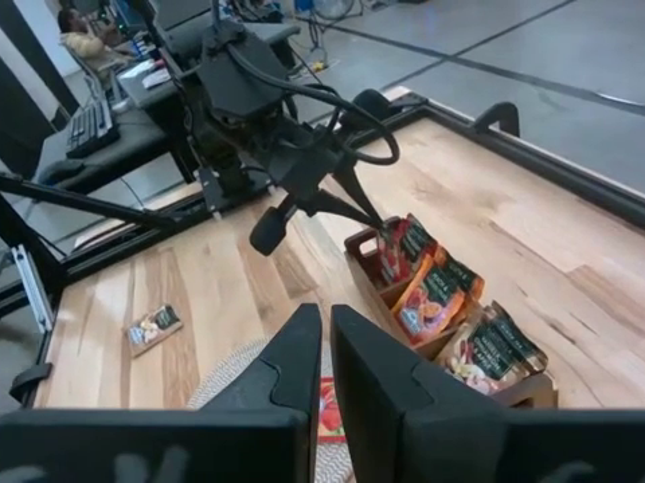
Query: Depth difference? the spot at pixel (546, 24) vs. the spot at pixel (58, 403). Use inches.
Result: Around 108.0 inches
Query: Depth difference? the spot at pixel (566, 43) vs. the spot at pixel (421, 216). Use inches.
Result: Around 91.5 inches
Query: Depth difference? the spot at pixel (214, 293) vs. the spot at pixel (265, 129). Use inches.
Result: Around 8.0 inches
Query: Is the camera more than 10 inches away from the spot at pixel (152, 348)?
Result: Yes
